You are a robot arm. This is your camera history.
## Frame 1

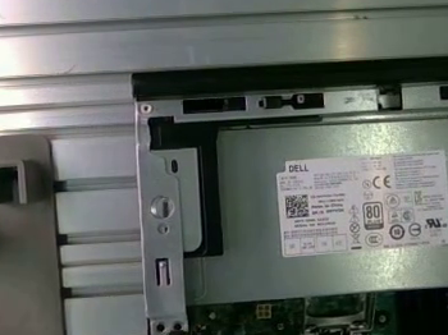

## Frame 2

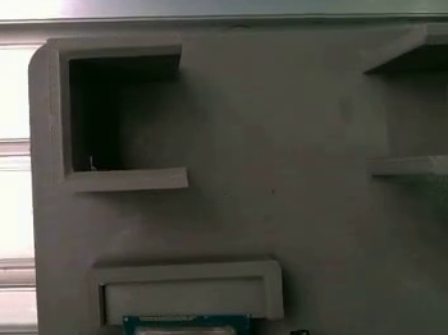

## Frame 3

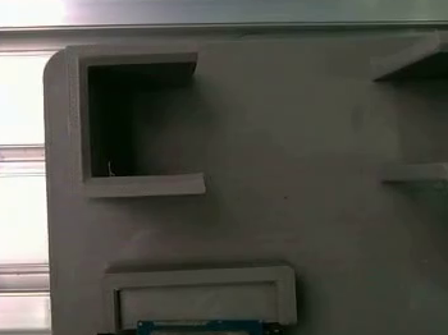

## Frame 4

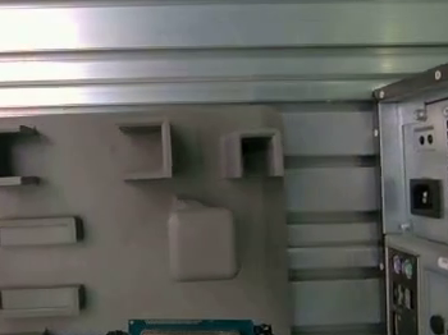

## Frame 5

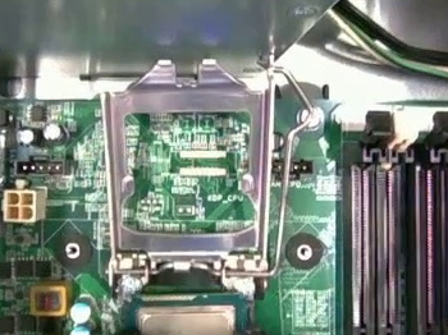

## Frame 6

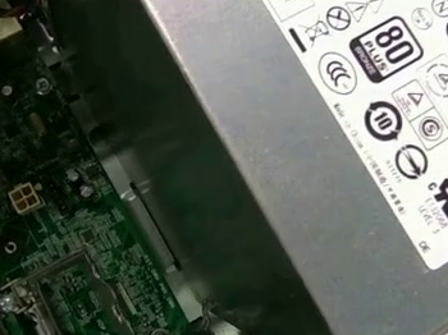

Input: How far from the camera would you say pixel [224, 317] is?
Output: ~18.3cm
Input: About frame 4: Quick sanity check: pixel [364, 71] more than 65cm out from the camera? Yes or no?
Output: no
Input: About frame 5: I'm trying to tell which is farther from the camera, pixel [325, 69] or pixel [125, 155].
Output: pixel [325, 69]
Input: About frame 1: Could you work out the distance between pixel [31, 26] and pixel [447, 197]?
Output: ~30.0cm
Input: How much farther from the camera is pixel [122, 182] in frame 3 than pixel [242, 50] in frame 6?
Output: 3.7cm
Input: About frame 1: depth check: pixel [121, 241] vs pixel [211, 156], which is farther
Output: pixel [121, 241]
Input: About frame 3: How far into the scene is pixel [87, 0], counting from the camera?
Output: ~16.7cm
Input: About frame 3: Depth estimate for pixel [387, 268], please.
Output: ~17.2cm
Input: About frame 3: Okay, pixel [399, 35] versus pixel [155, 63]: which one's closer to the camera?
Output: pixel [155, 63]
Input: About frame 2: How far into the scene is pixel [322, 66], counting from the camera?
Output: ~16.9cm
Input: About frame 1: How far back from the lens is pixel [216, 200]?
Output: ~21.5cm
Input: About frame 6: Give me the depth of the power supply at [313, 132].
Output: ~8.7cm
